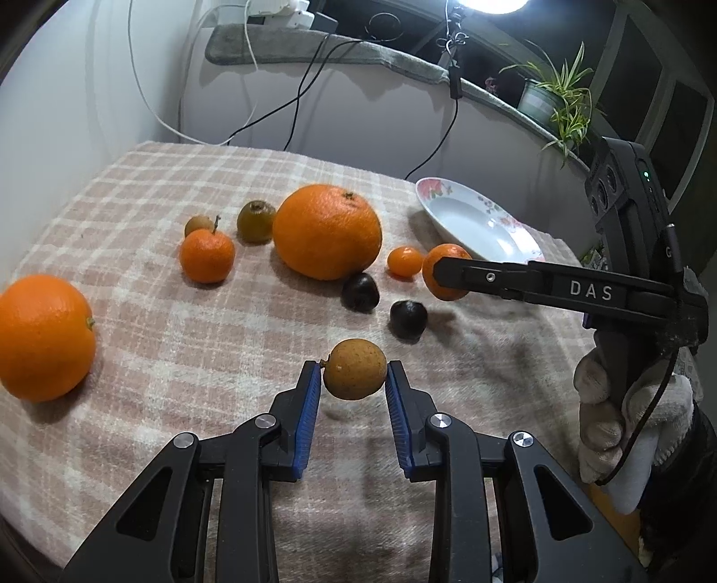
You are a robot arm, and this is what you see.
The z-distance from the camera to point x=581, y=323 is 26.9 cm.
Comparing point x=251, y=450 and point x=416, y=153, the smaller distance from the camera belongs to point x=251, y=450.
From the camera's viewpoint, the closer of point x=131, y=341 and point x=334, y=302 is point x=131, y=341.
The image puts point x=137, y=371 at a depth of 10.9 cm.
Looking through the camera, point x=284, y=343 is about 15.1 cm away.
